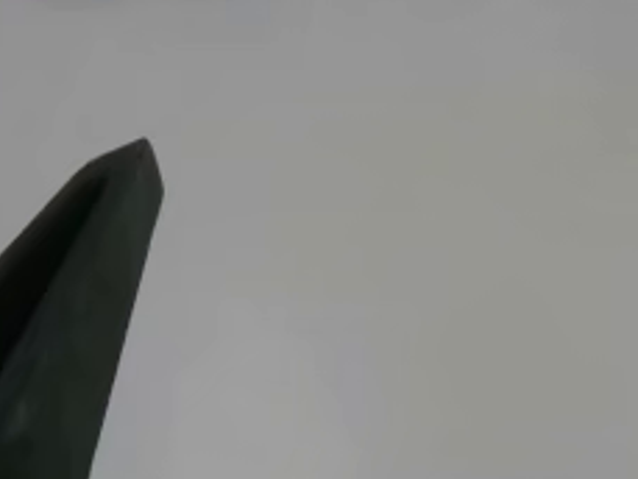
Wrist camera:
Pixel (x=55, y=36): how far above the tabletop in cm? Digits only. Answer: 0.0
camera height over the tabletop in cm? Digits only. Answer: 22.4
